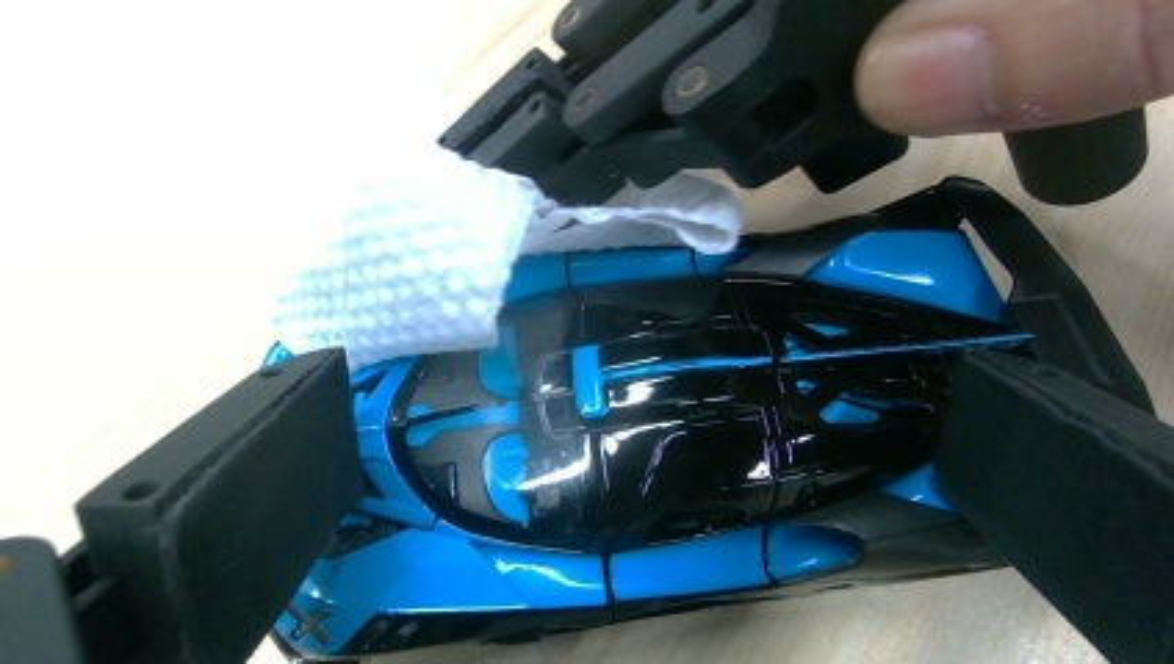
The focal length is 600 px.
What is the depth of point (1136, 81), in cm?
6.2
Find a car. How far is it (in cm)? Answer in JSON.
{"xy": [663, 460], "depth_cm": 8.9}
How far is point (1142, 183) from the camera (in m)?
0.161
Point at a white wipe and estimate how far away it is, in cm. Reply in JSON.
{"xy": [394, 297], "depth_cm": 9.7}
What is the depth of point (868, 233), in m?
0.110
